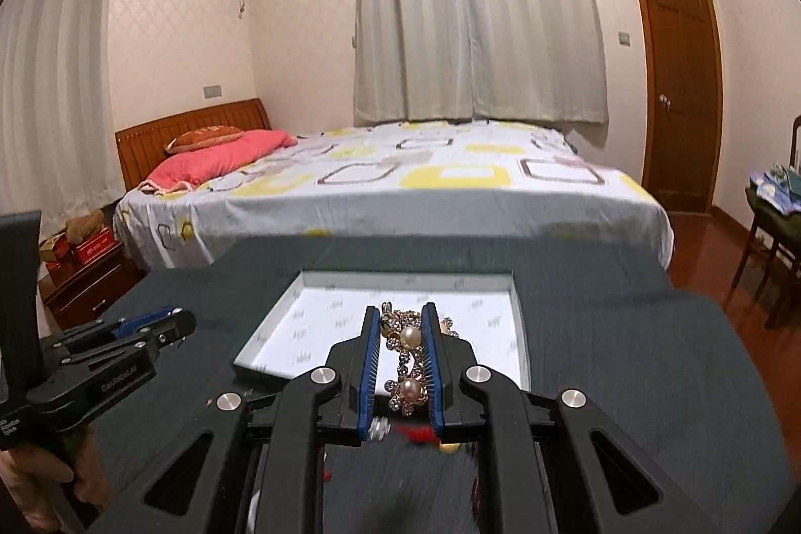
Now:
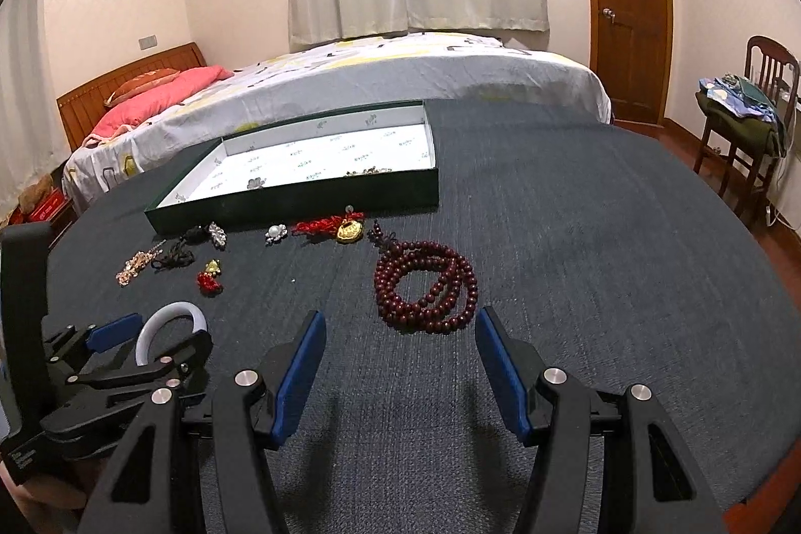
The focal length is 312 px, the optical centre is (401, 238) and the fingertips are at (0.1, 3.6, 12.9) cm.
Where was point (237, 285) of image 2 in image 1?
[345, 477]
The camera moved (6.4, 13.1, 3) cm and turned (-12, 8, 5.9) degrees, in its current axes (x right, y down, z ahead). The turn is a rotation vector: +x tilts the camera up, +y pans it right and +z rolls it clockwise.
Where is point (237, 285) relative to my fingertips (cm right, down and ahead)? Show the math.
In image 1: (345, 477)
Lens distortion: too large to triangulate
Estimated depth ≈ 21.3 cm
Right of the camera ≈ -12.5 cm
Down from the camera ≈ 3.6 cm
Offset = (right, down, depth) − fingertips = (-12.5, 3.6, 21.3) − (0.1, 3.6, 12.9) = (-12.6, 0.0, 8.4) cm
Between the fingers? no
